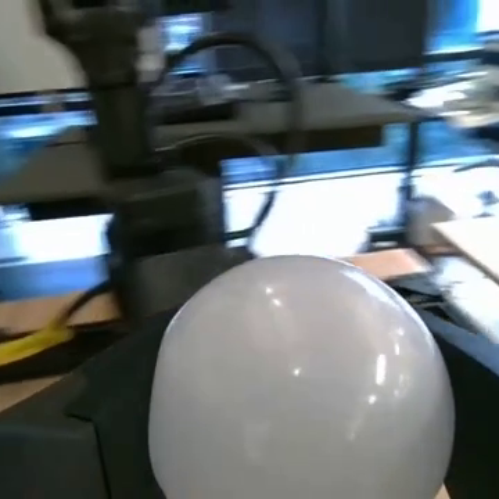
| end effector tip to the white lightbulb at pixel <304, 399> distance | 1.5 inches |
